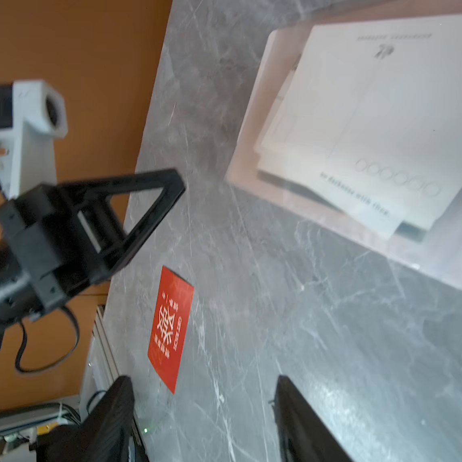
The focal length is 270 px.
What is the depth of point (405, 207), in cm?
15.3
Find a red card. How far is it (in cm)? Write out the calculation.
Location: (176, 293)
Endpoints: (160, 377), (178, 276)
Span in the image = √((178 - 160)² + (377 - 276)²) = 103 px
True span ≈ 14.3 cm
Depth = focal length × true span / span in the image = 270 × 14.3 / 103 = 37.5 cm
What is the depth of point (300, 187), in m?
0.21
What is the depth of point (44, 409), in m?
0.70
